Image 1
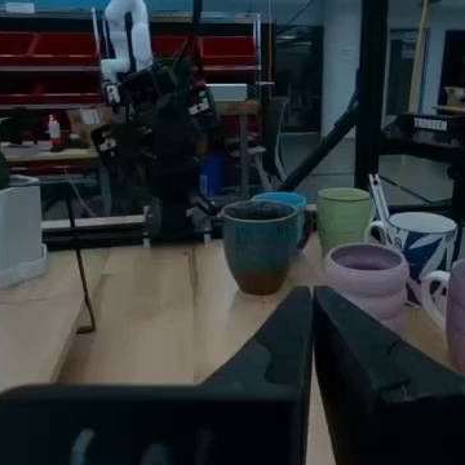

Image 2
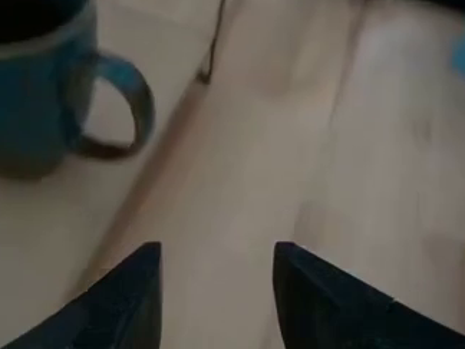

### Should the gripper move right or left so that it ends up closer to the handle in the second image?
Left.

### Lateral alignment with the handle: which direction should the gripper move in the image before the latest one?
Right.

